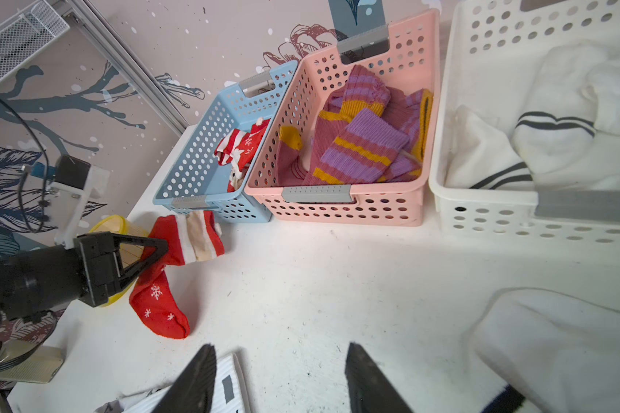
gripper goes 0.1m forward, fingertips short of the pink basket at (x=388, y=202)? Yes.
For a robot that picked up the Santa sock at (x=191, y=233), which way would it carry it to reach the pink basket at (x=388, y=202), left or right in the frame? right
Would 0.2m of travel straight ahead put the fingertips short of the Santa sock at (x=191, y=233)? Yes.
